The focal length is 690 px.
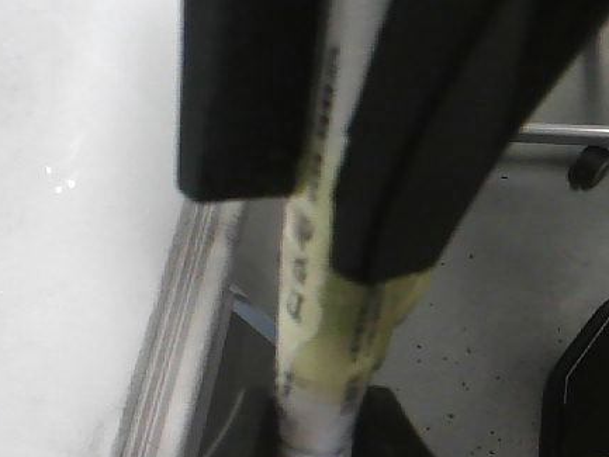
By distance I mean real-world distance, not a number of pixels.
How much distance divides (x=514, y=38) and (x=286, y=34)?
0.082ft

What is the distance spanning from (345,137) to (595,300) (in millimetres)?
981

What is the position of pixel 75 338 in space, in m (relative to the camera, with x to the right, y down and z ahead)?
(-0.061, 0.029, 0.186)

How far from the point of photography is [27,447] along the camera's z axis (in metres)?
0.17

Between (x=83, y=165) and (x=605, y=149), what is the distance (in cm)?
96.8

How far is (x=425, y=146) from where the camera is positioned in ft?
0.23

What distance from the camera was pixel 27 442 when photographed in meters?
0.17

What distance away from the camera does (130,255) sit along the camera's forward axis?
0.20 metres

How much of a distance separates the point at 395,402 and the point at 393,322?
0.02 metres

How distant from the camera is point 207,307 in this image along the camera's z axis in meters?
0.20

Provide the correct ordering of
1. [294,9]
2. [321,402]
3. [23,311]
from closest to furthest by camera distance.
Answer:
[294,9], [321,402], [23,311]

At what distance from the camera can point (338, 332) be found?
3.57 inches

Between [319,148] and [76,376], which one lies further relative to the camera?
[76,376]

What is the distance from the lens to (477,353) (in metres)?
0.96

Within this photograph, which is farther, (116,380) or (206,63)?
(116,380)

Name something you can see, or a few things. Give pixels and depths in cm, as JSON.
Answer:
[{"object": "grey speckled floor", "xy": [501, 297], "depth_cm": 98.7}, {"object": "marker", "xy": [318, 340], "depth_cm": 9.3}, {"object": "chair caster", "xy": [594, 165], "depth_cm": 101.7}]

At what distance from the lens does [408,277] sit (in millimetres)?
85

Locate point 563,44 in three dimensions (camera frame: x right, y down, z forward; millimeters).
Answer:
(24, -17, 64)
